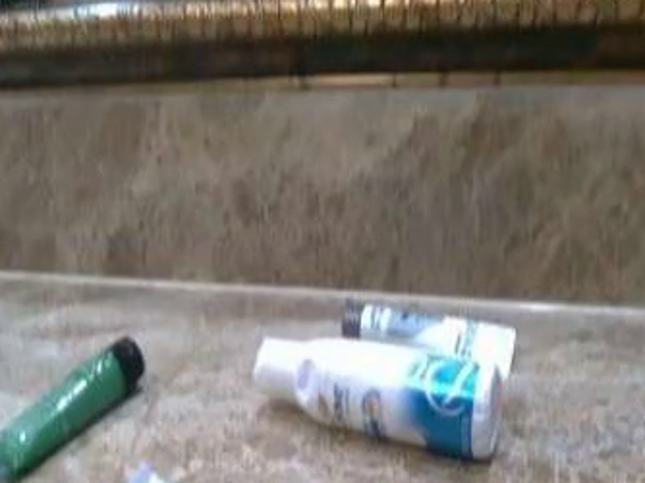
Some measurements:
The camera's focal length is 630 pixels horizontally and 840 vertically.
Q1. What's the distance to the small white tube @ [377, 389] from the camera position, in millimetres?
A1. ~331 millimetres.

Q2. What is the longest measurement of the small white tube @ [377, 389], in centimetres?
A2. ~14 centimetres.

